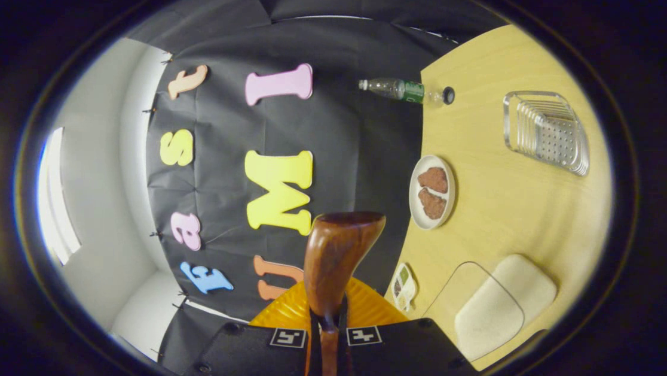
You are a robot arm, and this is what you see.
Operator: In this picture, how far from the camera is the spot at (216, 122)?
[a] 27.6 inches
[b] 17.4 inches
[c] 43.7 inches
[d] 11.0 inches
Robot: [a] 27.6 inches
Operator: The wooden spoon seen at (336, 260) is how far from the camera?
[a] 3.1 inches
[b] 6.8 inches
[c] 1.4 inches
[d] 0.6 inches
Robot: [a] 3.1 inches
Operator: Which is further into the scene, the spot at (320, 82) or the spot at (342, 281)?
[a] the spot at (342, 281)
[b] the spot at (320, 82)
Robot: [b] the spot at (320, 82)
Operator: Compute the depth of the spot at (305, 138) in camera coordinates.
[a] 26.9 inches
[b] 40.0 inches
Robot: [a] 26.9 inches
